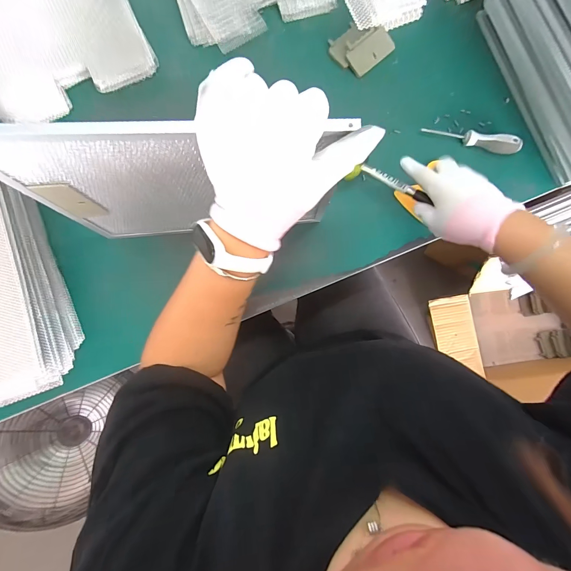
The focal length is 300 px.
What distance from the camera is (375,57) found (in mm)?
513

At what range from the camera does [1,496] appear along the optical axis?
760mm

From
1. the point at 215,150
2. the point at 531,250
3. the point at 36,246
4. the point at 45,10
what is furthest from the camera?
the point at 45,10

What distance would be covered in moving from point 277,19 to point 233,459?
66.4 cm

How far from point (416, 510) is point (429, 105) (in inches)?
22.60

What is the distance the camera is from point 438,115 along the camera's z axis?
51.2cm

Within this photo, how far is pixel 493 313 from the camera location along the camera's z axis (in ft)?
3.443

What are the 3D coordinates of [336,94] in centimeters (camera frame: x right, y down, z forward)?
(8.7, -32.9, 52.1)

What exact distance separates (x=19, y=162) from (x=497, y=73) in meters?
0.704

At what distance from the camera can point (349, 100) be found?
522mm

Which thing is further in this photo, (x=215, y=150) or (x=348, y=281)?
(x=348, y=281)

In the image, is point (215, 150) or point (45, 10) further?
point (45, 10)

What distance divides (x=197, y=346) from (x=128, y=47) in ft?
1.707

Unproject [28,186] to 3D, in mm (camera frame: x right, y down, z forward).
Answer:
(-269, -104, 317)

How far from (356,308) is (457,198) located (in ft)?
0.941

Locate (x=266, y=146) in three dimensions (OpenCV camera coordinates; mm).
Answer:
(-15, -109, 237)

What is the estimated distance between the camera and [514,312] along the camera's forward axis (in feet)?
3.371

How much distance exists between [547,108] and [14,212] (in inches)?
31.14

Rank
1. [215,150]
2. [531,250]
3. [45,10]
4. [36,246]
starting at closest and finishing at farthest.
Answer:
[215,150], [531,250], [36,246], [45,10]

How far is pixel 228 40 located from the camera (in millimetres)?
509

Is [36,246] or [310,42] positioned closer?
[36,246]

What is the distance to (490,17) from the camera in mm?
498

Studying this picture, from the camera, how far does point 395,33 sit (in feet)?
1.736
